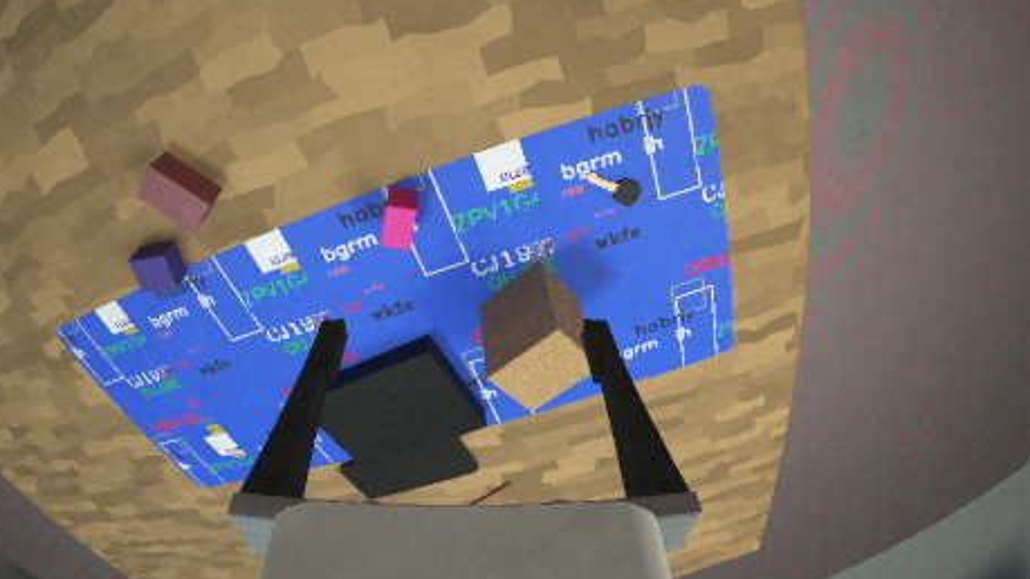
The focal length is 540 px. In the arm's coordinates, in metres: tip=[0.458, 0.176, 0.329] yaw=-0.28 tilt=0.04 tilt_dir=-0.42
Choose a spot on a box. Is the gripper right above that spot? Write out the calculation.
Box: at (532, 337)
Going straight down, the gripper lands at: (451, 104)
Error right in the image ≈ 0.054 m
Error up in the image ≈ -0.142 m
Image right, in the arm's axes = (cos(yaw), sin(yaw)) = (cos(-0.28), sin(-0.28)) = (0.961, -0.276)
Image up, in the arm's axes = (-sin(yaw), cos(yaw)) = (0.276, 0.961)
Move = error right · image right + error up · image up = 0.054 · (0.961, -0.276) + (-0.142) · (0.276, 0.961) = (0.013, -0.151) m
Goal = tip + move = (0.458, 0.176) + (0.013, -0.151) = (0.471, 0.025) m
Length of the move = √(0.013² + (-0.151)²) = 0.152 m
Lined up (within 0.02 m)? 0.152 ≥ 0.02, so no
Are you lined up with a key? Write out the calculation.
Key: at (618, 189)
Going straight down, the gripper lands at: (451, 104)
Error right in the image ≈ 0.126 m
Error up in the image ≈ -0.064 m
Image right, in the arm's axes = (cos(yaw), sin(yaw)) = (cos(-0.28), sin(-0.28)) = (0.961, -0.276)
Image up, in the arm's axes = (-sin(yaw), cos(yaw)) = (0.276, 0.961)
Move = error right · image right + error up · image up = 0.126 · (0.961, -0.276) + (-0.064) · (0.276, 0.961) = (0.103, -0.096) m
Goal = tip + move = (0.458, 0.176) + (0.103, -0.096) = (0.561, 0.080) m
Length of the move = √(0.103² + (-0.096)²) = 0.141 m
Lined up (within 0.02 m)? 0.141 ≥ 0.02, so no
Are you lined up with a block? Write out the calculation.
Block: at (400, 218)
Going straight down, the gripper lands at: (451, 104)
Error right in the image ≈ -0.037 m
Error up in the image ≈ -0.071 m
Image right, in the arm's axes = (cos(yaw), sin(yaw)) = (cos(-0.28), sin(-0.28)) = (0.961, -0.276)
Image up, in the arm's axes = (-sin(yaw), cos(yaw)) = (0.276, 0.961)
Move = error right · image right + error up · image up = -0.037 · (0.961, -0.276) + (-0.071) · (0.276, 0.961) = (-0.055, -0.058) m
Goal = tip + move = (0.458, 0.176) + (-0.055, -0.058) = (0.403, 0.118) m
Length of the move = √((-0.055)² + (-0.058)²) = 0.080 m
Lined up (within 0.02 m)? 0.080 ≥ 0.02, so no
